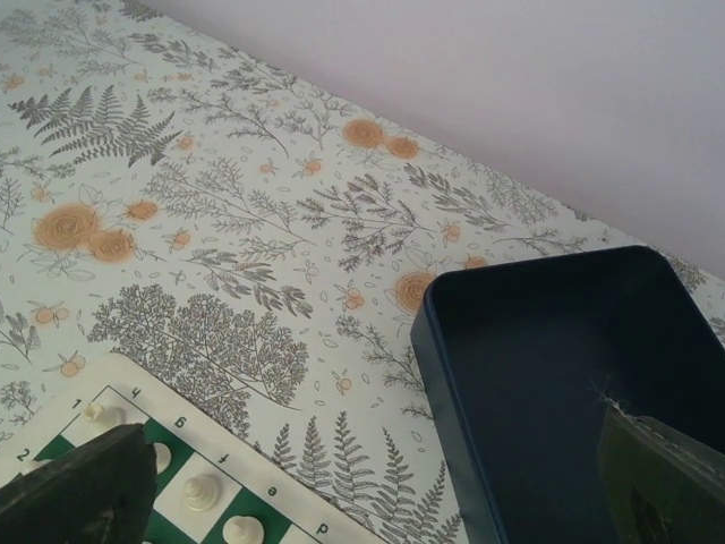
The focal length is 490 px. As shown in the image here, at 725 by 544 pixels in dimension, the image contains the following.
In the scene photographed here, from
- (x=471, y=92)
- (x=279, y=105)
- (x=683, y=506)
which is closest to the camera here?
(x=683, y=506)

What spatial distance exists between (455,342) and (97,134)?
0.361m

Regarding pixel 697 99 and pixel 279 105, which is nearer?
pixel 697 99

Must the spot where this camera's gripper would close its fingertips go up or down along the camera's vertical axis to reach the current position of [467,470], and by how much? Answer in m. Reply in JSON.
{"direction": "down", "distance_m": 0.075}

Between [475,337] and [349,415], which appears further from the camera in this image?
[475,337]

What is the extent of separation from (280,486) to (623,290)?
27.8cm

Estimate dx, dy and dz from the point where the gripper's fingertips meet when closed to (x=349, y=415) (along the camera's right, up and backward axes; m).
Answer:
(-0.013, -0.059, -0.224)

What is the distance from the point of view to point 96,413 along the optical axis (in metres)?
0.306

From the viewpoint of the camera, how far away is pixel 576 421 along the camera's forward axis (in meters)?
0.329

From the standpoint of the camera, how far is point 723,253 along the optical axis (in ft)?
1.278

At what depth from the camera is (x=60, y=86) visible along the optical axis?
1.536 ft

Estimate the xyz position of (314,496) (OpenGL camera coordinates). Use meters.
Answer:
(-0.029, -0.135, -0.290)

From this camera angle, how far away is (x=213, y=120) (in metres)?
0.459

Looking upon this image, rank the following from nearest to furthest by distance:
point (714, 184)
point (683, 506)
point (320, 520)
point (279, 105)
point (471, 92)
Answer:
point (683, 506) → point (320, 520) → point (714, 184) → point (471, 92) → point (279, 105)

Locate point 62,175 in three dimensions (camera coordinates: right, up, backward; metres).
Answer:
(-0.249, 0.080, -0.409)

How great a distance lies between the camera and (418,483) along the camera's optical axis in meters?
0.299

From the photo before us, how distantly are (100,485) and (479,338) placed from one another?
0.306 meters

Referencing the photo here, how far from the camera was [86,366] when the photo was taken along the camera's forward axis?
12.73 inches

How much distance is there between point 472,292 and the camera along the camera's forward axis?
33.2 cm

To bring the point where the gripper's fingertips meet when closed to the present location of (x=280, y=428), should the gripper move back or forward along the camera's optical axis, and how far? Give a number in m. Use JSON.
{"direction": "forward", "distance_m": 0.216}

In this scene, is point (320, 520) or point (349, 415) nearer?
point (320, 520)

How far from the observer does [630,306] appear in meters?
0.355

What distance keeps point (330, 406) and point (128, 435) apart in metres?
0.241

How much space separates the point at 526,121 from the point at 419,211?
11.6cm

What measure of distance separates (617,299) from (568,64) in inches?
7.08

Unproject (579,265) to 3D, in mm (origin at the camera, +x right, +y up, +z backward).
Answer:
(151, 4, -333)

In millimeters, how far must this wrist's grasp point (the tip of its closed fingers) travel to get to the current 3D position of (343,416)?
232
